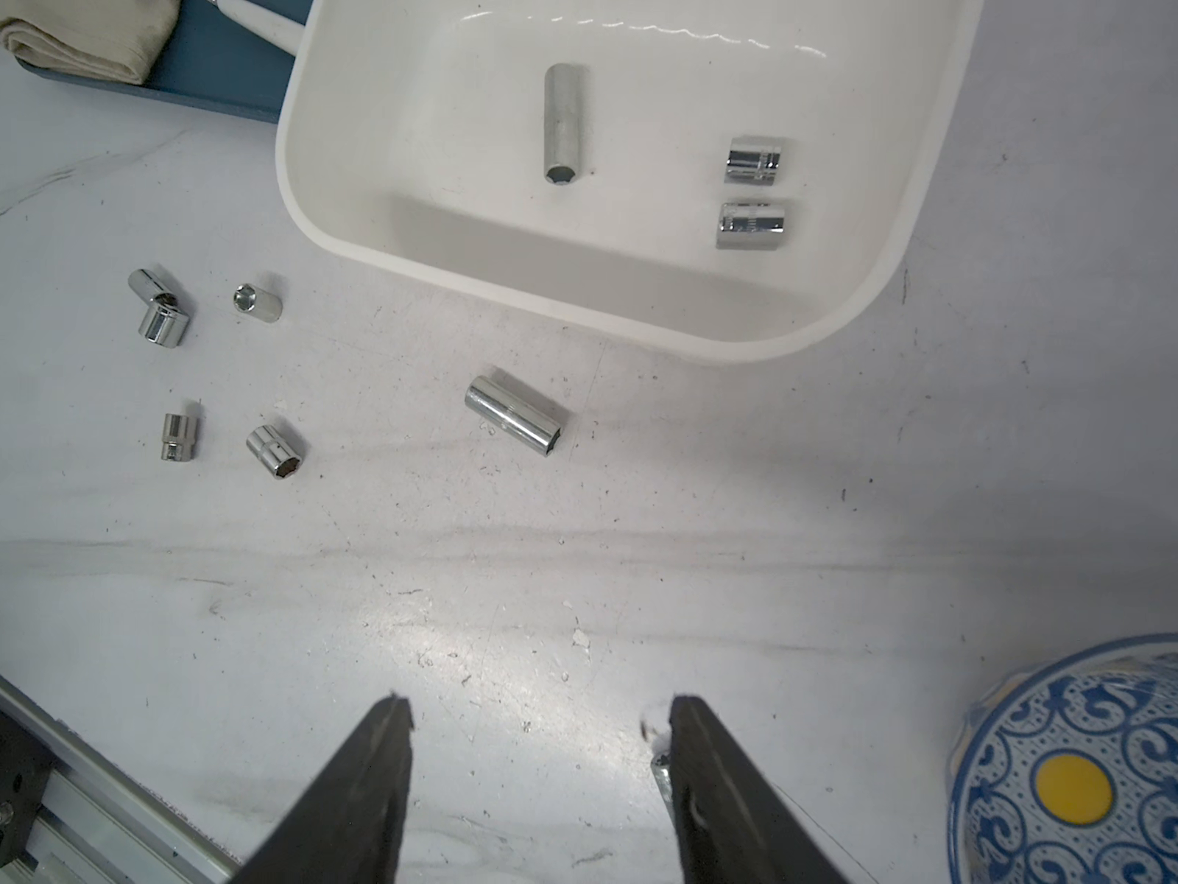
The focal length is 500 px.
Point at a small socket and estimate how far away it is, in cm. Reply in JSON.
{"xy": [266, 443], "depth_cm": 26.7}
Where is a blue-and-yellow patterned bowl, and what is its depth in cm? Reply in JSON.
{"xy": [1111, 750], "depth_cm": 17.5}
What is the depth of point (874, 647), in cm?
20.2
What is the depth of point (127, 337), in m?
0.316
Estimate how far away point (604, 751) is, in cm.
22.5
